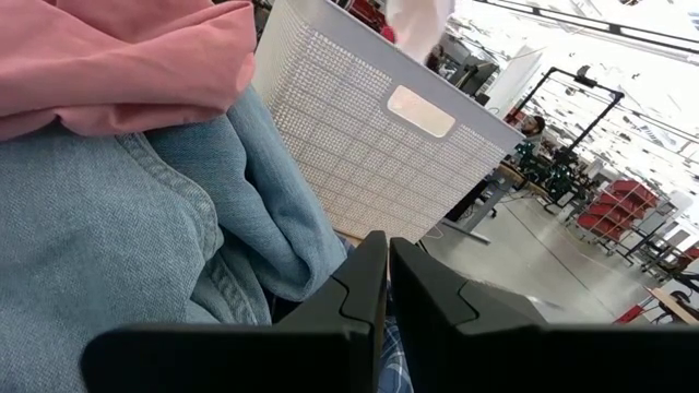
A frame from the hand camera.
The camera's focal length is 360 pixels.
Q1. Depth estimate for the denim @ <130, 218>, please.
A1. 0.13 m

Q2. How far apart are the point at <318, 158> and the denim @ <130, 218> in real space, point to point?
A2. 0.23 m

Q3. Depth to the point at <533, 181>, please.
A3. 3.46 m

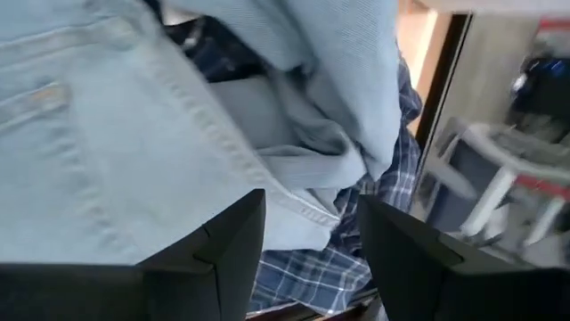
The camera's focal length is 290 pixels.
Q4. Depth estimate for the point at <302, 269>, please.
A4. 0.24 m

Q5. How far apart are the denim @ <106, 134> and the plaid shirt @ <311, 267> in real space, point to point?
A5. 0.18 m

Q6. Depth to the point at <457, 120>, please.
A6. 1.16 m

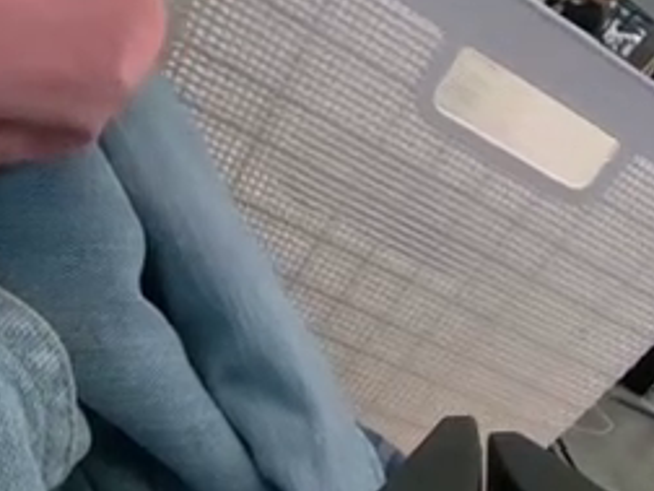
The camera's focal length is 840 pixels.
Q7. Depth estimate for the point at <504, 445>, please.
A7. 0.10 m

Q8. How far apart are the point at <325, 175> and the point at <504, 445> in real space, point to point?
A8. 0.24 m

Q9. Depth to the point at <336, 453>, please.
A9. 0.20 m

